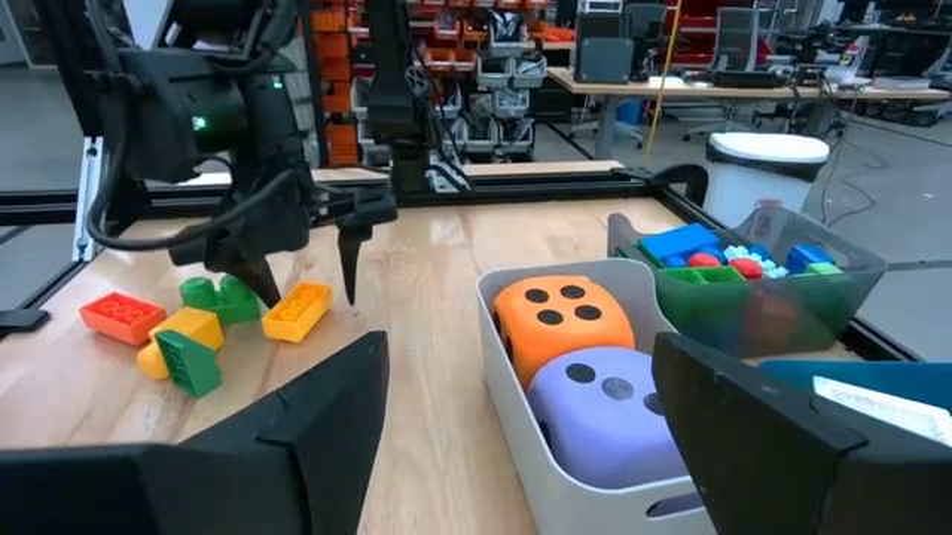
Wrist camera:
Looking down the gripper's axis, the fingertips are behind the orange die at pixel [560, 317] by eighteen centimetres.
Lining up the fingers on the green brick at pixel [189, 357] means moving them twenty-two centimetres to the left and twelve centimetres down.
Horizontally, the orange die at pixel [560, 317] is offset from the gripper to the right.
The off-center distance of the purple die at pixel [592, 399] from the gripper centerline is five centimetres to the right.
